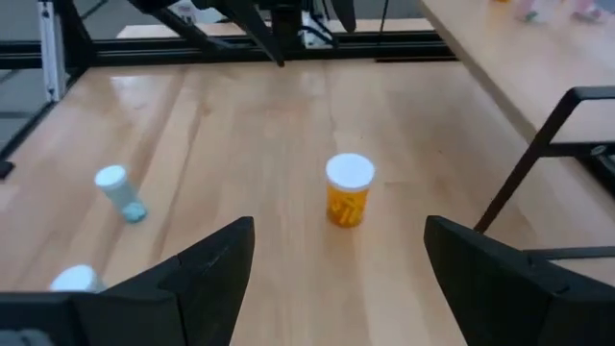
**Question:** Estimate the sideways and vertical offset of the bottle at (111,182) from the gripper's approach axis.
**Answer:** 0.190 meters left / 0.049 meters down

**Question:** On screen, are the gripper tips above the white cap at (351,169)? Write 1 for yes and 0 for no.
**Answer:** 0

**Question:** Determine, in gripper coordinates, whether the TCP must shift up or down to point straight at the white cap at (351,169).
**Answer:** down

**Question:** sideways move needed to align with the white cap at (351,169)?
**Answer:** 0.028 meters right

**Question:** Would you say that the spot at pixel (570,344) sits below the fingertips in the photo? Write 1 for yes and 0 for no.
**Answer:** 1

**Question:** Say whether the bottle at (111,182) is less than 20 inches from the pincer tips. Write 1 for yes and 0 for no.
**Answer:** 1

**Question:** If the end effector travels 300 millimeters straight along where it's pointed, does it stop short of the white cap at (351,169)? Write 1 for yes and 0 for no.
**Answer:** 0

